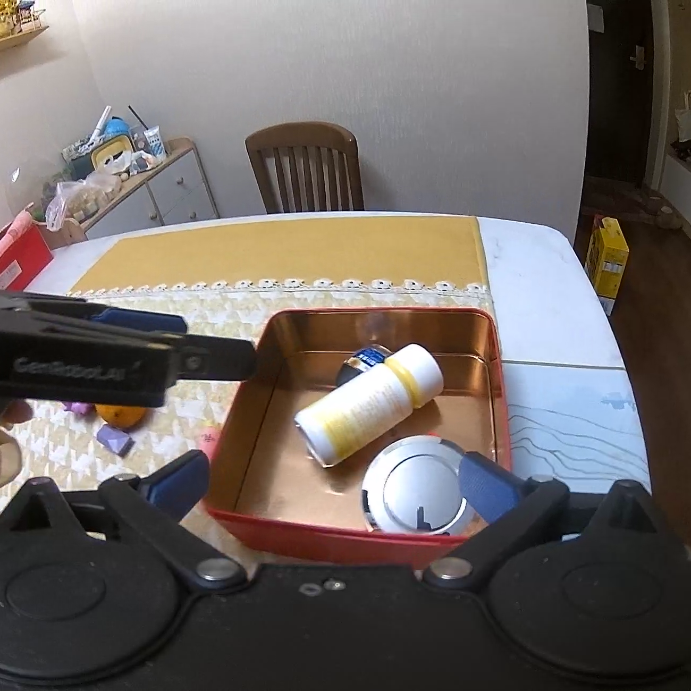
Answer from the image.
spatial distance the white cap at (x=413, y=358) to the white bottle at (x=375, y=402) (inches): 2
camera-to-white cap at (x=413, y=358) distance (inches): 11
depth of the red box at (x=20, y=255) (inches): 26
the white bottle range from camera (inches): 11
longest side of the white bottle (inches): 4
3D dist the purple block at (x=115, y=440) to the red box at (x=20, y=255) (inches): 27
